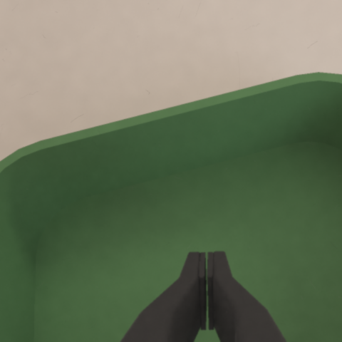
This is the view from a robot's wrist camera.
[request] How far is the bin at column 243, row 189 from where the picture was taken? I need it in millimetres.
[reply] 213 mm
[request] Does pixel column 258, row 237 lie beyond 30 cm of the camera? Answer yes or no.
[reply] no
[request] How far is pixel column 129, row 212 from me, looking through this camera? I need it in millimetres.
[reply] 222 mm
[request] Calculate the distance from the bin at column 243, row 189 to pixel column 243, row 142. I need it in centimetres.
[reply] 2.7 cm
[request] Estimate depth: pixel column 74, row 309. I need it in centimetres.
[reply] 20.1 cm
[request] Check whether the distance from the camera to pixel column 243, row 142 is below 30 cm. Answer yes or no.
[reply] yes
